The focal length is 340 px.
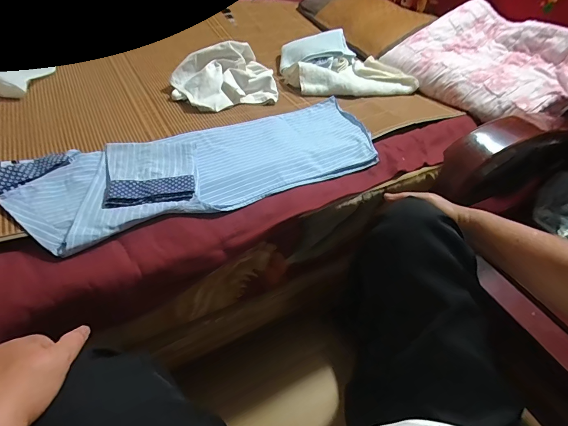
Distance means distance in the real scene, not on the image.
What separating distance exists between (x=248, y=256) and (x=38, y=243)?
298 mm

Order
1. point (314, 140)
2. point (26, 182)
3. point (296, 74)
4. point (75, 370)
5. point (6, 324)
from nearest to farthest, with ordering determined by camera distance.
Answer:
point (75, 370) < point (6, 324) < point (26, 182) < point (314, 140) < point (296, 74)

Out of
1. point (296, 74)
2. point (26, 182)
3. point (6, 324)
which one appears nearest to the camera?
point (6, 324)

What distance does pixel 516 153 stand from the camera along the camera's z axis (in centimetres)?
84.3

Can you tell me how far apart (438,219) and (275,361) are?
0.441 meters

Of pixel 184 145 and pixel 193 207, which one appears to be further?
pixel 184 145

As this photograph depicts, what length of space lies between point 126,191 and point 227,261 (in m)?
0.189

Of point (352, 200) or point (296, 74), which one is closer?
point (352, 200)

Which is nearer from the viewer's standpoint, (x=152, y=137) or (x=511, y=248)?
(x=511, y=248)

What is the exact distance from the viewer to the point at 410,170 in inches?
27.22

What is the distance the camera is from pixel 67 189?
0.538 m

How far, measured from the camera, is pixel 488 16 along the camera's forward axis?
3.359ft

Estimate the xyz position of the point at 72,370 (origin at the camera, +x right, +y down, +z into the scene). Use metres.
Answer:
(-0.196, 0.145, 0.314)

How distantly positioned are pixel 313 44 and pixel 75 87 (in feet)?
2.088

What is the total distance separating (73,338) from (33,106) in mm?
614

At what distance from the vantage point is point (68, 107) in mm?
734

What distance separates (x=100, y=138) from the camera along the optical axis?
671 mm

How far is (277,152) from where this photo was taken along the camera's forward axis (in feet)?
2.189

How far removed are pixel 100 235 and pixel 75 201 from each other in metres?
0.091

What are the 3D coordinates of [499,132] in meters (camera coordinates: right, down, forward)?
(0.415, -0.156, 0.654)

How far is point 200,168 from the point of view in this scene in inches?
23.46

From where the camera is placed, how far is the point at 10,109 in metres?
0.699

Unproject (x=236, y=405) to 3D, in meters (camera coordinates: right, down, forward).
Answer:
(-0.089, 0.357, 0.631)
